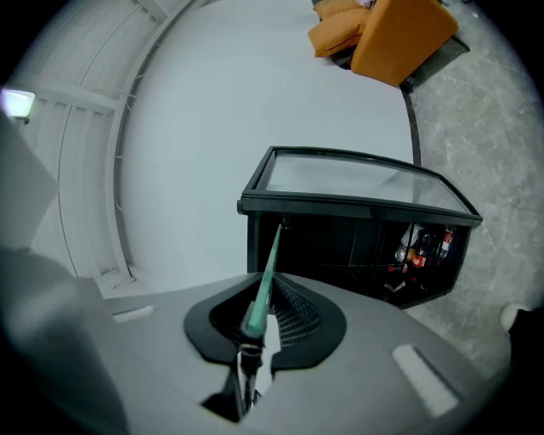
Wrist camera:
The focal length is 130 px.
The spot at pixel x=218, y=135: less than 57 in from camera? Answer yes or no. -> Yes.
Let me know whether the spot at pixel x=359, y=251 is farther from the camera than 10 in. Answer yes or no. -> Yes.
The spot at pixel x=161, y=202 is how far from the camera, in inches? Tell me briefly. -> Roughly 32.5 in.
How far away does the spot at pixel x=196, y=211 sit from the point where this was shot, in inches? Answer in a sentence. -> It's about 30.8 in away.
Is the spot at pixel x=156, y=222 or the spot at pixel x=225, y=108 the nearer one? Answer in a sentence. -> The spot at pixel x=225, y=108 is nearer the lens.
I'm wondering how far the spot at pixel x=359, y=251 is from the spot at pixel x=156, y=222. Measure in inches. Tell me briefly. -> Straight line: 57.8 in.
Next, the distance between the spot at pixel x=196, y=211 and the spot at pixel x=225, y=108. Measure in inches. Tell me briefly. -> Somewhere around 26.9 in.
